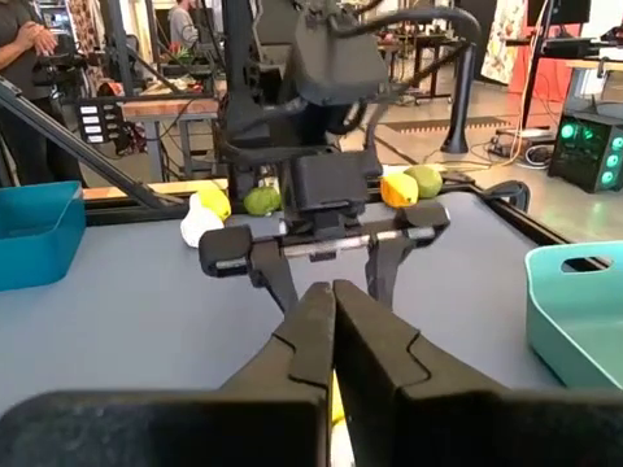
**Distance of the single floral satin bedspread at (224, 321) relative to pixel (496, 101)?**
no single floral satin bedspread in this image

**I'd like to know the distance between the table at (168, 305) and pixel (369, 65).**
30.5cm

